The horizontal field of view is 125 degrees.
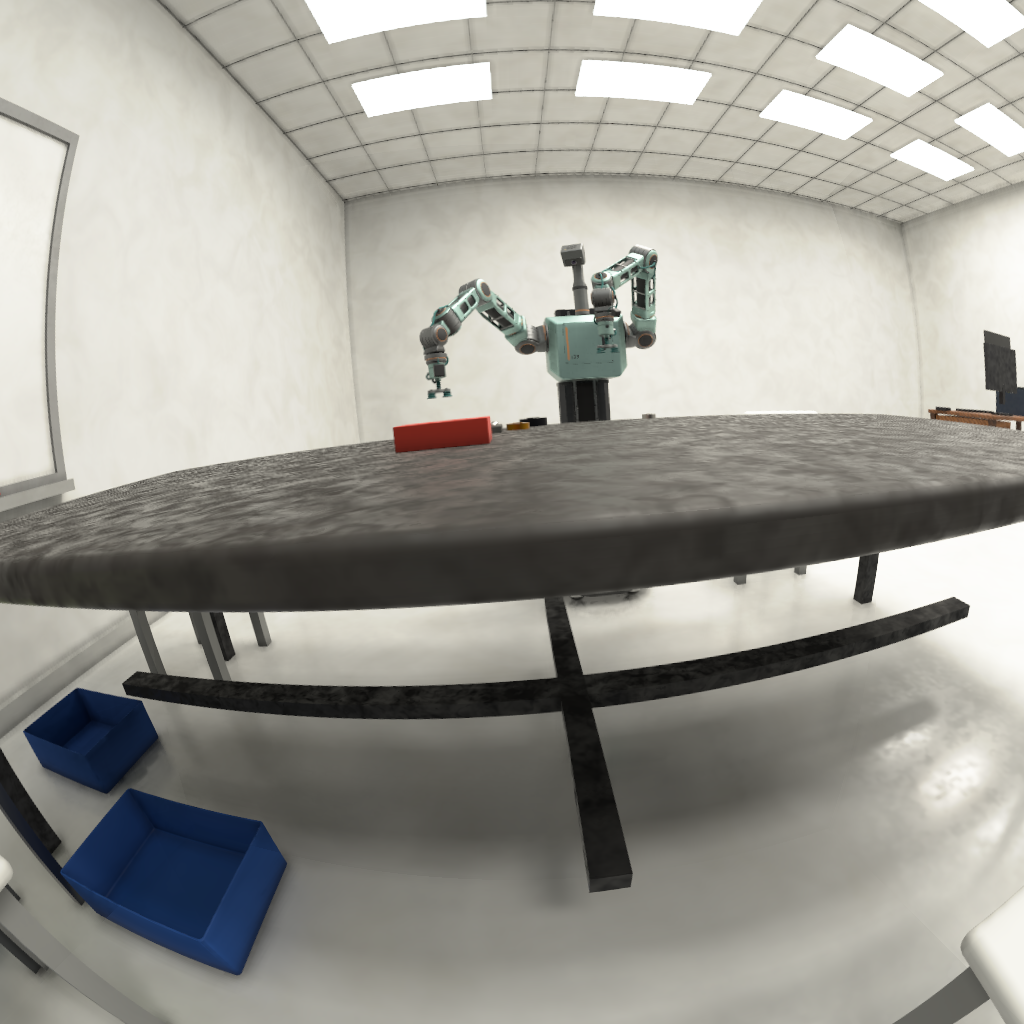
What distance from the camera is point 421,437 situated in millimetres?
856

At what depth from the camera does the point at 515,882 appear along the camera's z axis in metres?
0.685

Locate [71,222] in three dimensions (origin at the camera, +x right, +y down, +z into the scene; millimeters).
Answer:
(-2098, -1379, 1199)

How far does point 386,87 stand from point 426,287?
2740 millimetres

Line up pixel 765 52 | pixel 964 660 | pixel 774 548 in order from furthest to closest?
1. pixel 765 52
2. pixel 964 660
3. pixel 774 548

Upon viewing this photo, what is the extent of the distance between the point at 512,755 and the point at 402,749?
0.957 ft

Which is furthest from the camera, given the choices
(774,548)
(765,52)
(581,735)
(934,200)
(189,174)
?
(934,200)

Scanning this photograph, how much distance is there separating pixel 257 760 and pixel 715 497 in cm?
130.2

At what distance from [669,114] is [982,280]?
5.192 meters

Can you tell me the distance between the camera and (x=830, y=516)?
0.850ft

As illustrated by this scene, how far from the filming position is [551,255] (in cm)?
531.7

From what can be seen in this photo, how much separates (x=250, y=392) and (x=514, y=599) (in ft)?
12.021

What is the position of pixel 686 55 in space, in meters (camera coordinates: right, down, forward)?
(1.498, -3.918, 2.444)

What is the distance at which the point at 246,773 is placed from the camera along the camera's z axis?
965 mm

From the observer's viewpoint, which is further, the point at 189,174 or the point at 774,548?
the point at 189,174

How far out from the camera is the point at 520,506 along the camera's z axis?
308mm

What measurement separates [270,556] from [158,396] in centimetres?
270.5

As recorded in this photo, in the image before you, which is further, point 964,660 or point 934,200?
point 934,200

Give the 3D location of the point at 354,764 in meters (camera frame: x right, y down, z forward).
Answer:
(-0.404, 0.648, 1.036)

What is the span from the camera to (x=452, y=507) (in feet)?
1.062

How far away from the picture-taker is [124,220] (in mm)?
1567

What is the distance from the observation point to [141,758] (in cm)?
94.3

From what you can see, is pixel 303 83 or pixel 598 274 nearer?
pixel 598 274
